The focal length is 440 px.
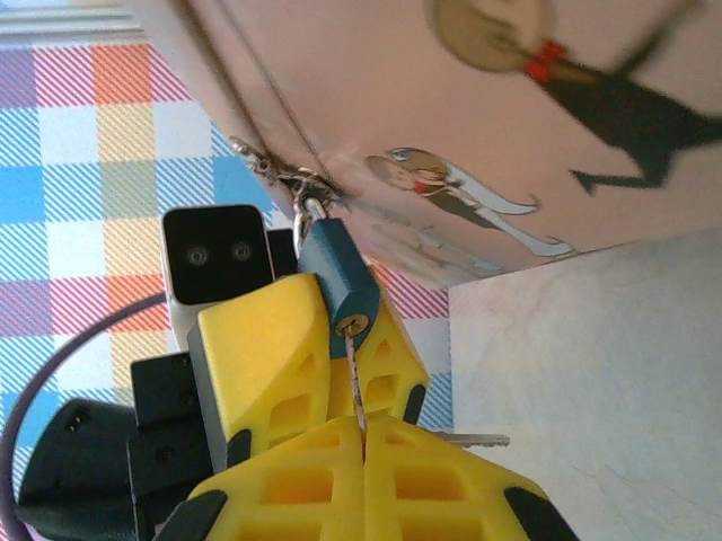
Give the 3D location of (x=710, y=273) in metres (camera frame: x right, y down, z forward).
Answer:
(0.129, 0.000, 0.160)

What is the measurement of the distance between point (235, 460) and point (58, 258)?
72.3 cm

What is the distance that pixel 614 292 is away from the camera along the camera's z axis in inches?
8.65

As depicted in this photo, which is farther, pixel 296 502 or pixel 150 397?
pixel 150 397

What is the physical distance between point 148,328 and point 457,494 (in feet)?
2.298

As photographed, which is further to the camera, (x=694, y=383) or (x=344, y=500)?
(x=694, y=383)

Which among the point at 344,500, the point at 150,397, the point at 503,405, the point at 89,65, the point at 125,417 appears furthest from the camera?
the point at 89,65

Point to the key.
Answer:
(354, 383)

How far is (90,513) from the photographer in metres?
0.188

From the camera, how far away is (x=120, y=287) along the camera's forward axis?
2.227 ft

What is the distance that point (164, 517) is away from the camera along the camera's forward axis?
139 millimetres

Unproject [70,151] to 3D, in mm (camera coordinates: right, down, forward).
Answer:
(-436, -184, 671)

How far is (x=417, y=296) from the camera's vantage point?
0.679 metres

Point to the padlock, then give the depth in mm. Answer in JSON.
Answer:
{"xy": [336, 280], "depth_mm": 95}

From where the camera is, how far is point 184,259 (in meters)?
0.175

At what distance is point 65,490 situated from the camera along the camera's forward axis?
187mm

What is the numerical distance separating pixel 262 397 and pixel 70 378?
2.420 ft

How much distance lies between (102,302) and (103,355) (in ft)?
0.271

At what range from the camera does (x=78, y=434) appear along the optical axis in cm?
19.7
